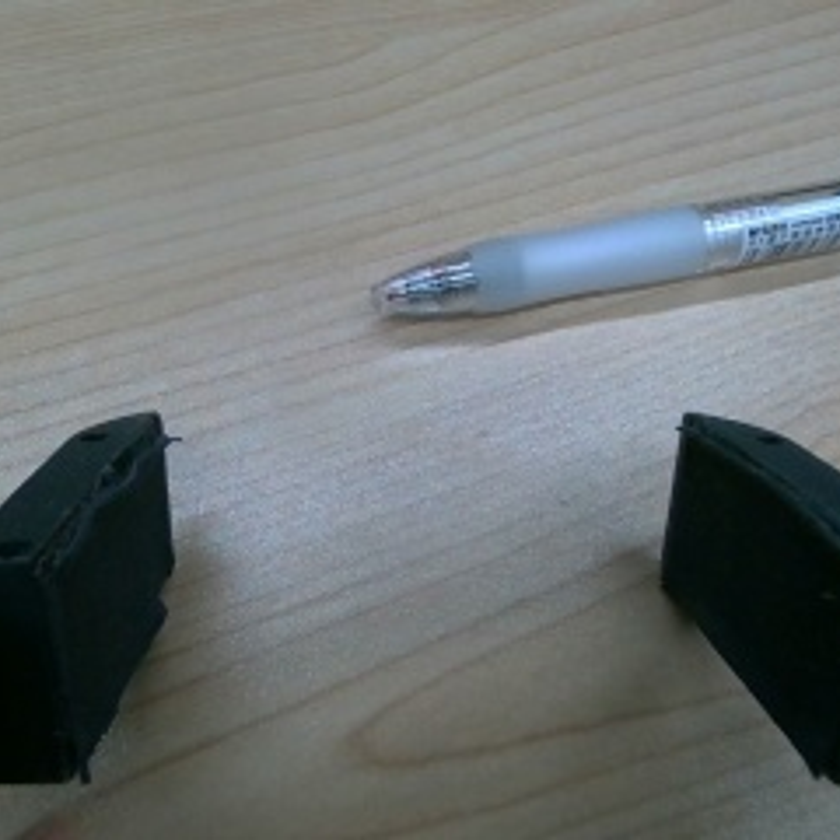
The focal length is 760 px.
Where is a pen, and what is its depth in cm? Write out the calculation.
Pixel: (729, 236)
Opposite edges: (727, 202), (741, 267)
Apparent size = sqrt((741 - 727)^2 + (267 - 202)^2) = 66 px
Real size: about 1.1 cm
Distance = focal length * real size / apparent size = 760 * 1.1 / 66 = 12.7 cm
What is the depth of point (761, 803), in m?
0.093
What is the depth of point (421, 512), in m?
0.112
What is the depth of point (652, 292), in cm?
13.1
